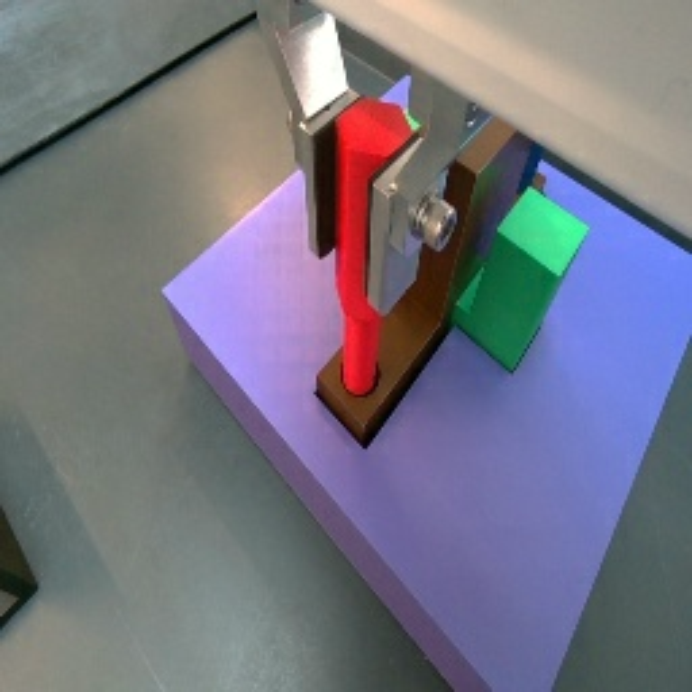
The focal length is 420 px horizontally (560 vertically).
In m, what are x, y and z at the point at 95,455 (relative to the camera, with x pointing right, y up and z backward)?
(-0.145, -0.049, -0.251)

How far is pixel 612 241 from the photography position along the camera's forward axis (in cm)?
25.5

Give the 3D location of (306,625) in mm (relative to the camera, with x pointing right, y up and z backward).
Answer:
(-16, -107, -213)

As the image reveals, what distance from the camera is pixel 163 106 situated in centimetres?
40.2

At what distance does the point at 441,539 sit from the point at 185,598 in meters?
0.135

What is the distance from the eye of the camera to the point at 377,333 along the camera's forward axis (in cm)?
18.2

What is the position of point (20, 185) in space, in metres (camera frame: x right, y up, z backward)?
(-0.268, 0.102, -0.352)

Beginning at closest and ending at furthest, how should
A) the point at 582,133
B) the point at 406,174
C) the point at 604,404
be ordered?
1. the point at 582,133
2. the point at 406,174
3. the point at 604,404

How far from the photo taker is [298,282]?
24.0 centimetres

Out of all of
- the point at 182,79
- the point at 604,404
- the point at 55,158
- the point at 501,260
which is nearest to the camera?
the point at 501,260

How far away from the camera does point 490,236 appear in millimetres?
215

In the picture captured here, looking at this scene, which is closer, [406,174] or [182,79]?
[406,174]

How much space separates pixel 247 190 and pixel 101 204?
0.119 meters

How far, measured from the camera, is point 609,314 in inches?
9.13

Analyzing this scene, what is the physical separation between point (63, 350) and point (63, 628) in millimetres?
135

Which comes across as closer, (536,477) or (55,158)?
(536,477)

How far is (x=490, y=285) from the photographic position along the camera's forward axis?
0.198m

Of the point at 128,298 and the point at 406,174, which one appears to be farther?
the point at 128,298

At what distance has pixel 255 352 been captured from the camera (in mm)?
219

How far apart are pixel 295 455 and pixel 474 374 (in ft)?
0.312

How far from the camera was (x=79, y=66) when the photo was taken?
1.261 feet

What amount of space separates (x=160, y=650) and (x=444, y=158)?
214 millimetres

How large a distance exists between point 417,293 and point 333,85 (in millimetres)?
105
